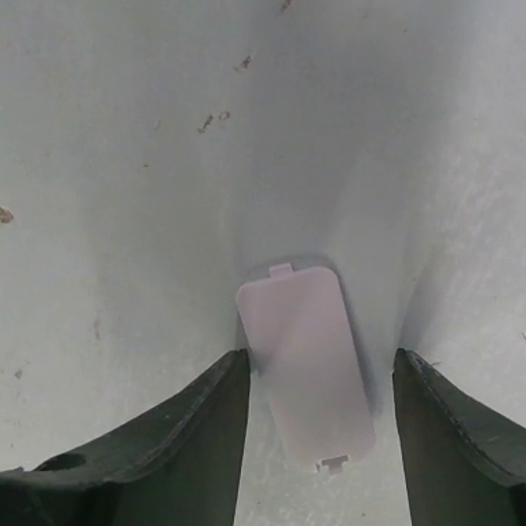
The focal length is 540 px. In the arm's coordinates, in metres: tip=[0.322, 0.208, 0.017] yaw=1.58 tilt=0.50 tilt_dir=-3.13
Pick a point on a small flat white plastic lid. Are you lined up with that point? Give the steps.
Small flat white plastic lid: pixel (299, 332)
Going straight down, the gripper lands at: (319, 356)
Offset right in the image ≈ -0.005 m
Offset up in the image ≈ 0.008 m
Image right, in the arm's axes = (cos(yaw), sin(yaw)) = (cos(1.58), sin(1.58)) = (-0.009, 1.000)
Image up, in the arm's axes = (-sin(yaw), cos(yaw)) = (-1.000, -0.009)
Move = offset right × image right + offset up × image up = -0.005 × (-0.009, 1.000) + 0.008 × (-1.000, -0.009) = (-0.008, -0.005) m
New position = tip + move = (0.322, 0.208) + (-0.008, -0.005) = (0.314, 0.203) m
Length of the move = √((-0.008)² + (-0.005)²) = 0.009 m
Lined up (within 0.02 m)? 0.009 < 0.02, so yes
